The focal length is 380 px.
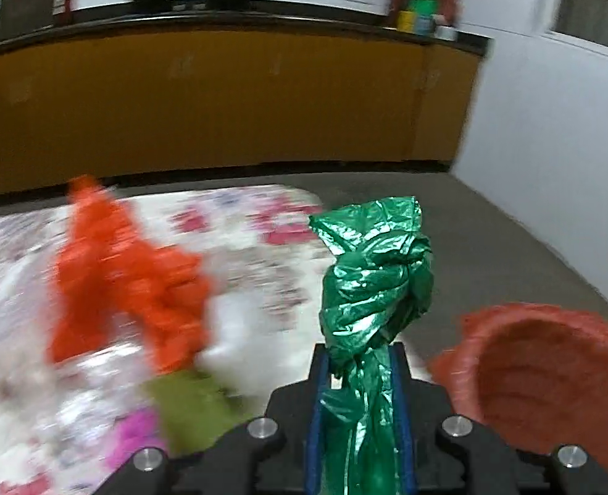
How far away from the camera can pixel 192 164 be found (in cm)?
170.6

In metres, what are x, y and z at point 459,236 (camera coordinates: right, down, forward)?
(0.676, -0.053, 1.560)

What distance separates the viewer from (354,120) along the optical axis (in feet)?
5.946

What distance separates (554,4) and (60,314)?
2191 millimetres

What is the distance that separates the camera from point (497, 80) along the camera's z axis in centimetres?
170.7

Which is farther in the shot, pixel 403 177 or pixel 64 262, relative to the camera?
pixel 403 177

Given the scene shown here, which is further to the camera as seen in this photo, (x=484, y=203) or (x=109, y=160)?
(x=484, y=203)

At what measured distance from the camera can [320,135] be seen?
181.5 centimetres

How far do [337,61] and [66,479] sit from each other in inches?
70.05

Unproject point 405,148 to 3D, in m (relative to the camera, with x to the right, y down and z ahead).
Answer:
(0.550, -0.551, 1.993)

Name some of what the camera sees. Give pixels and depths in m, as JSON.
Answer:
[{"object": "crumpled green plastic bag", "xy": [370, 293], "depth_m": 0.120}]

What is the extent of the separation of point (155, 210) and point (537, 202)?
1718mm

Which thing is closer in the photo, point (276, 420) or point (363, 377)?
point (276, 420)

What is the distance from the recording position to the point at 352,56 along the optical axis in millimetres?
1619

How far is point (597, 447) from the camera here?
12.51 inches

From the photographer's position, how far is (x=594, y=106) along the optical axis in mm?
1183

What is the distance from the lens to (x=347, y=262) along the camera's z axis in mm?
128

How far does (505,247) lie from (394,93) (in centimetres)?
93.8
